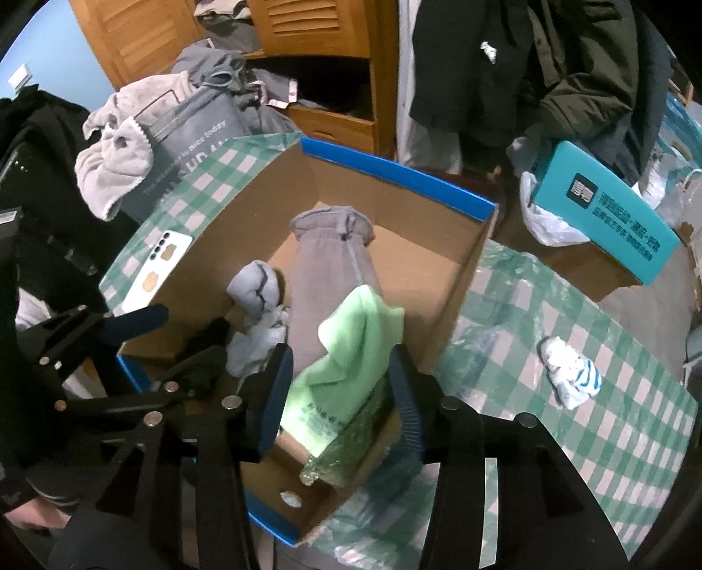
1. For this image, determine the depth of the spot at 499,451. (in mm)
About 59 mm.
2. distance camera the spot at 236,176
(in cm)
About 43.2 cm.
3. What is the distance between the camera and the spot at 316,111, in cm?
About 75.3 cm.
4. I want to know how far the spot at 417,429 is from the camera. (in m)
About 0.071 m.
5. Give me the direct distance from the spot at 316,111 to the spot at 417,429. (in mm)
About 917 mm.
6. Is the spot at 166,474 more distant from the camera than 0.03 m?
Yep.
